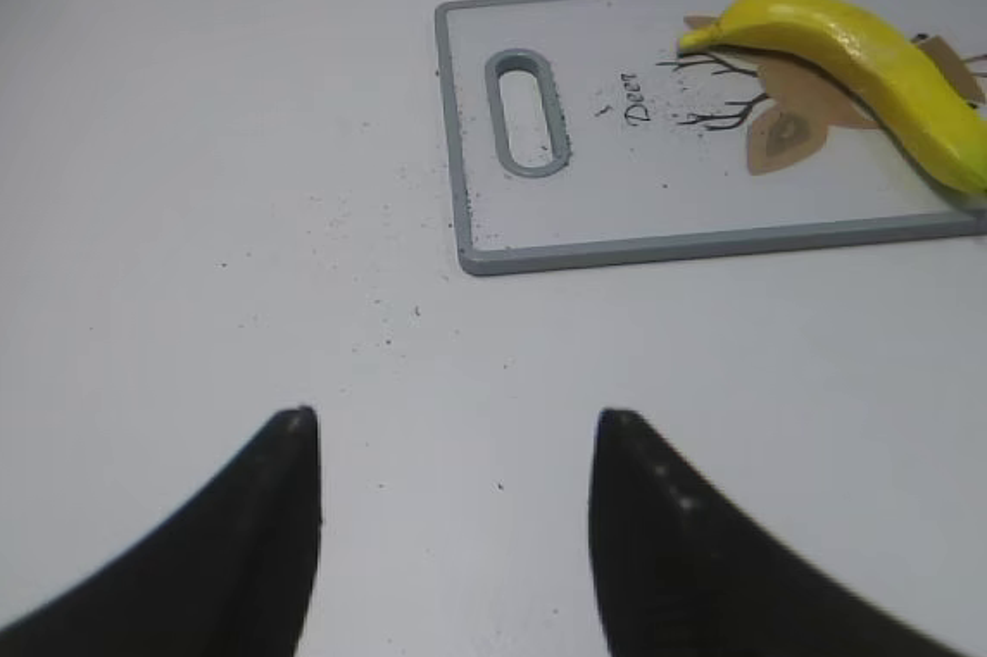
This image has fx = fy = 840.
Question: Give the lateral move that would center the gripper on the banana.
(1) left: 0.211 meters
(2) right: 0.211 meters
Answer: (2)

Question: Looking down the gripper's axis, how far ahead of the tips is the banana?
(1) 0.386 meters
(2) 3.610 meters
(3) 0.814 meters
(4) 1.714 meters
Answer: (1)

